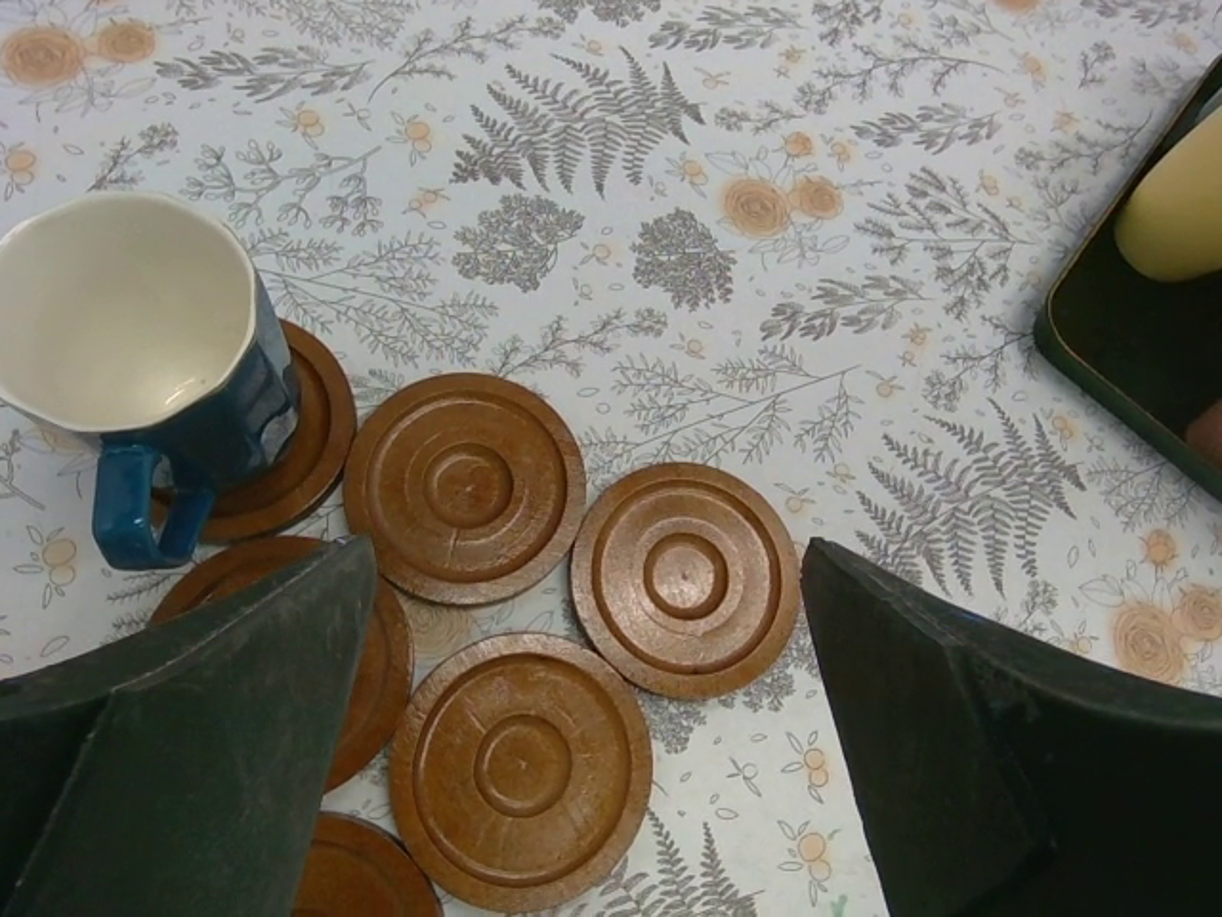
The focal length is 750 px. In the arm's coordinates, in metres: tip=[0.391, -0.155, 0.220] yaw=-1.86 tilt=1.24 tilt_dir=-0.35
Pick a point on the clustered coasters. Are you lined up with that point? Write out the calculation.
Clustered coasters: at (464, 488)
Going straight down, the gripper lands at: (515, 657)
Offset right in the image ≈ -0.026 m
Offset up in the image ≈ 0.075 m
Image right, in the arm's axes = (cos(yaw), sin(yaw)) = (cos(-1.86), sin(-1.86)) = (-0.285, -0.958)
Image up, in the arm's axes = (-sin(yaw), cos(yaw)) = (0.958, -0.285)
Move = offset right × image right + offset up × image up = -0.026 × (-0.285, -0.958) + 0.075 × (0.958, -0.285) = (0.079, 0.004) m
Target = tip + move = (0.391, -0.155) + (0.079, 0.004) = (0.470, -0.151) m
Distance to move = √(0.079² + 0.004²) = 0.079 m
Lined up (within 0.02 m)? 0.079 ≥ 0.02, so no
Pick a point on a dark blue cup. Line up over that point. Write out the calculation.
Dark blue cup: at (134, 344)
Going straight down, the gripper lands at: (515, 657)
Offset right in the image ≈ -0.149 m
Offset up in the image ≈ 0.101 m
Image right, in the arm's axes = (cos(yaw), sin(yaw)) = (cos(-1.86), sin(-1.86)) = (-0.285, -0.958)
Image up, in the arm's axes = (-sin(yaw), cos(yaw)) = (0.958, -0.285)
Move = offset right × image right + offset up × image up = -0.149 × (-0.285, -0.958) + 0.101 × (0.958, -0.285) = (0.139, 0.114) m
Target = tip + move = (0.391, -0.155) + (0.139, 0.114) = (0.530, -0.041) m
Distance to move = √(0.139² + 0.114²) = 0.180 m
Lined up already (within 0.02 m)? 0.180 ≥ 0.02, so no
